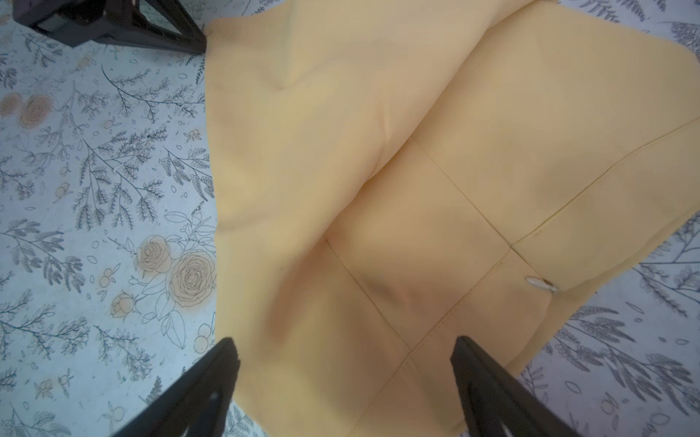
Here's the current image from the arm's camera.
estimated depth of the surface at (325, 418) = 147mm
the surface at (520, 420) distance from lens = 61mm
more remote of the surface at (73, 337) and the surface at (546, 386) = the surface at (73, 337)
